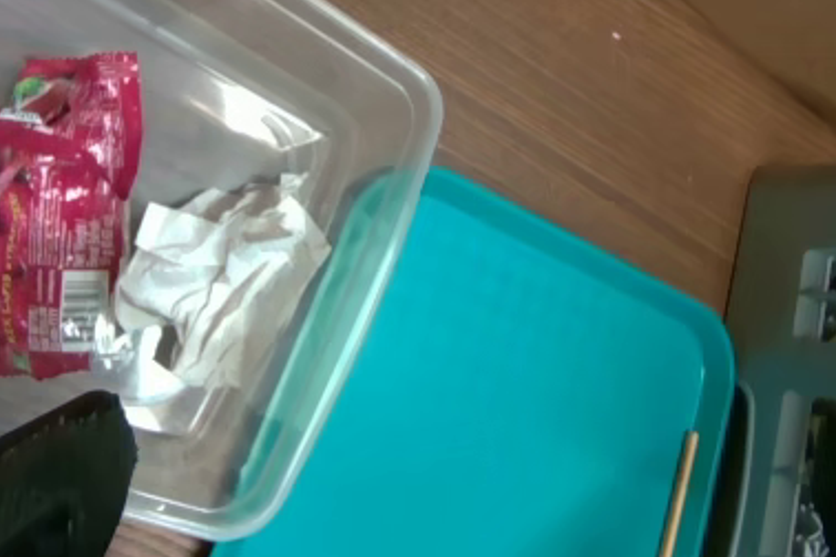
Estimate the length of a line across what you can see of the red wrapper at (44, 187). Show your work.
Physical span ≈ 12.5 cm
Edge pixels: (38, 379), (48, 61)
Span in pixels = √((48 − 38)² + (379 − 61)²) = 318 px
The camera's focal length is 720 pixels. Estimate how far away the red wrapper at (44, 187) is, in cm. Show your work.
Distance = focal length × physical span ÷ span in pixels = 720 × 12.5 ÷ 318 = 28.3 cm
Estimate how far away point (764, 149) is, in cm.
56.5
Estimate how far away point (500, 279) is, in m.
0.419
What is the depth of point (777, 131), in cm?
57.6
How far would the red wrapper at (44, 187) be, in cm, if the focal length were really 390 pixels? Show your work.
Distance = focal length × physical span ÷ span in pixels = 390 × 12.5 ÷ 318 = 15.3 cm
